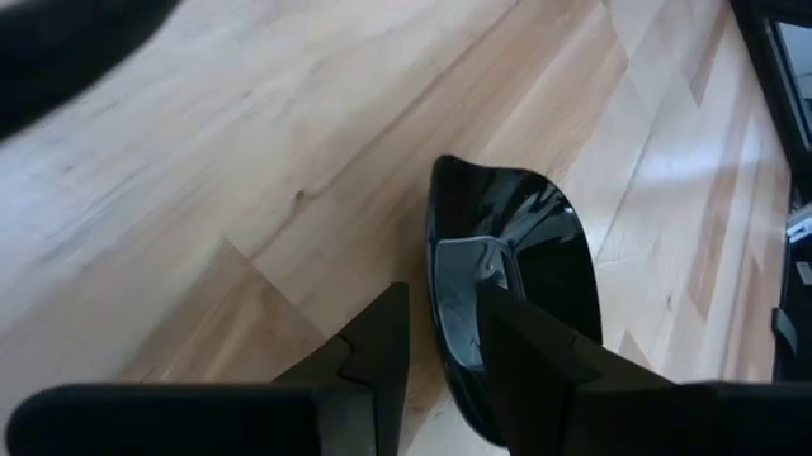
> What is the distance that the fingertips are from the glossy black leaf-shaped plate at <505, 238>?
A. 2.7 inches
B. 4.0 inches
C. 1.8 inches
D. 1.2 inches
C
